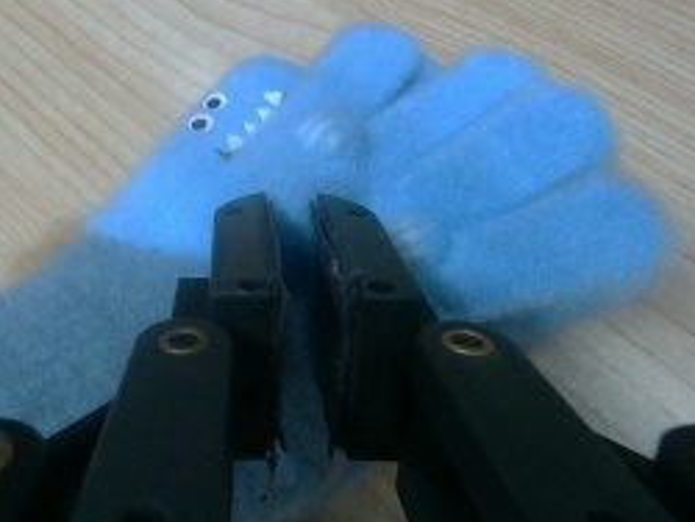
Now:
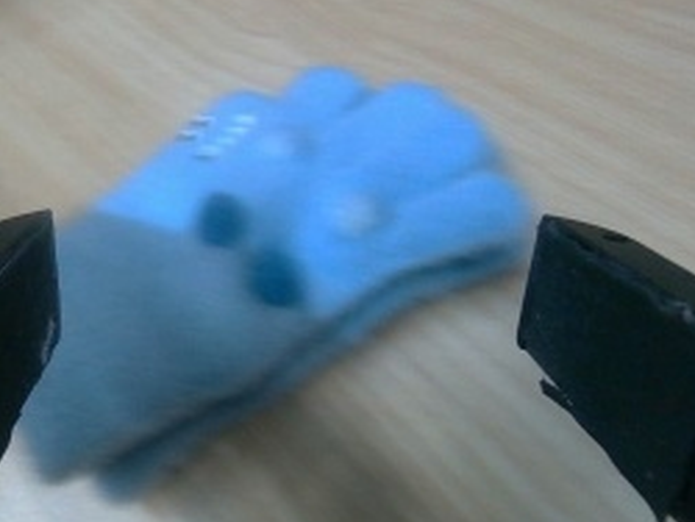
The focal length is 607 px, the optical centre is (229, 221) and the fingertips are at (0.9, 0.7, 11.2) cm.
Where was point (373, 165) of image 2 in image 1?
[448, 169]
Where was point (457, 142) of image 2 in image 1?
[555, 139]
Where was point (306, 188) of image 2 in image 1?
[362, 200]
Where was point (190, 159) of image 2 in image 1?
[205, 156]
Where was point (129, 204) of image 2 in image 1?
[135, 222]
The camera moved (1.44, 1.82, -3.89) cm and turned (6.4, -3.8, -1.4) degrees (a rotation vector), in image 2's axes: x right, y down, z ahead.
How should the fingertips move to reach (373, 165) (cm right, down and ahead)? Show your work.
Match in image 1: (448, 169)
Lens distortion: small
With the camera's turn undone = (448, 169) rotated by (-6.4, 3.8, 1.4) degrees = (494, 242)
Parallax in x = 494 − 373 = 121 px
Pixels from centre = 494 − 229 = 265 px
Depth = (focal length × move right − pixels from centre × move ahead) / parallax = (607 × 1.44 − 265 × (-3.89)) / 121 = (874.08 − (-1030.85)) / 121 = 1904.93 / 121 = 15.7 cm
Right of the camera = (x − centre x) × depth / focal length = (373 − 229) × 15.7 / 607 = 3.7 cm
Down from the camera = (y − centre y) × depth / focal length = (165 − 221) × 15.7 / 607 = -1.4 cm
From the fingertips = (right, down, depth) − fingertips = (3.7, -1.4, 15.7) − (0.9, 0.7, 11.2) = (2.8, -2.1, 4.5) cm
Would the fingertips close on that exact spot? no
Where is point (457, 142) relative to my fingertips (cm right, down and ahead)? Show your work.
Match in image 1: (555, 139)
Lens distortion: small
With the camera's turn undone = (555, 139) rotated by (-6.4, 3.8, 1.4) degrees = (607, 214)
Parallax in x = 607 − 457 = 150 px
Pixels from centre = 607 − 229 = 378 px
Depth = (focal length × move right − pixels from centre × move ahead) / parallax = (607 × 1.44 − 378 × (-3.89)) / 150 = (874.08 − (-1470.42)) / 150 = 2344.5 / 150 = 15.6 cm
Right of the camera = (x − centre x) × depth / focal length = (457 − 229) × 15.6 / 607 = 5.9 cm
Down from the camera = (y − centre y) × depth / focal length = (142 − 221) × 15.6 / 607 = -2.0 cm
From the fingertips = (right, down, depth) − fingertips = (5.9, -2.0, 15.6) − (0.9, 0.7, 11.2) = (5.0, -2.7, 4.4) cm
Would the fingertips close on that exact spot? no
